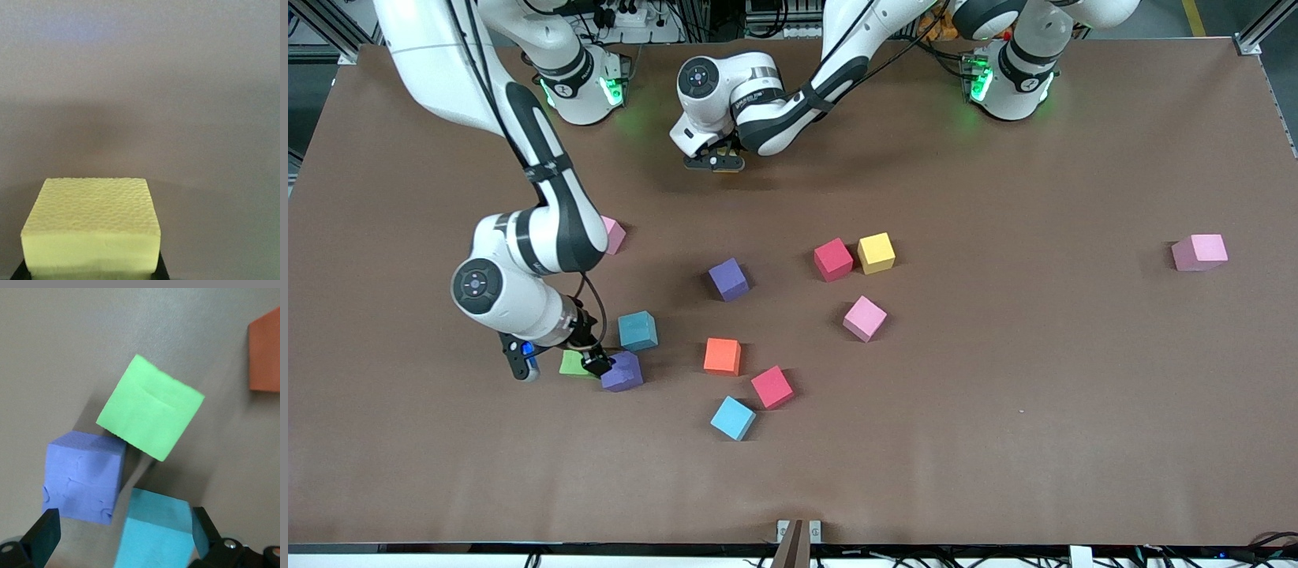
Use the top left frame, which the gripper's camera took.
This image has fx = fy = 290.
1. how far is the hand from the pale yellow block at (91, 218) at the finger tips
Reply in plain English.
About 2.2 in.
